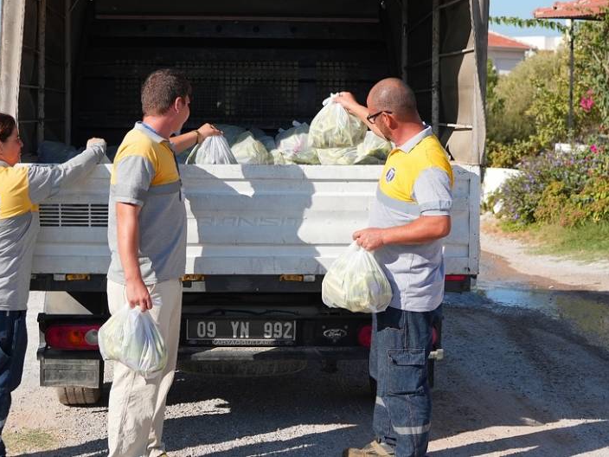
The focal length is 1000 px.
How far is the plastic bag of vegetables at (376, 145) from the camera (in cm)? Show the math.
Edges: (356, 147), (392, 147)
True size ≈ 19.1 cm
Apparent size = 392 - 356 = 36 px
Depth = focal length * true size / apparent size = 1000 * 19.1 / 36 = 530.6 cm
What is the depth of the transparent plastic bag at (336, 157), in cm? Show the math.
Edges: (317, 156), (357, 154)
True size ≈ 22.0 cm
Apparent size = sqrt((357 - 317)^2 + (156 - 154)^2) = 40 px
Depth = focal length * true size / apparent size = 1000 * 22.0 / 40 = 550.0 cm
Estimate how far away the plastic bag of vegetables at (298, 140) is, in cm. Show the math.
Edges: (272, 153), (316, 153)
True size ≈ 25.9 cm
Apparent size = 316 - 272 = 44 px
Depth = focal length * true size / apparent size = 1000 * 25.9 / 44 = 588.6 cm
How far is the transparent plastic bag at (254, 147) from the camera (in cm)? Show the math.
Edges: (231, 151), (269, 152)
True size ≈ 21.3 cm
Apparent size = sqrt((269 - 231)^2 + (152 - 151)^2) = 38 px
Depth = focal length * true size / apparent size = 1000 * 21.3 / 38 = 560.5 cm
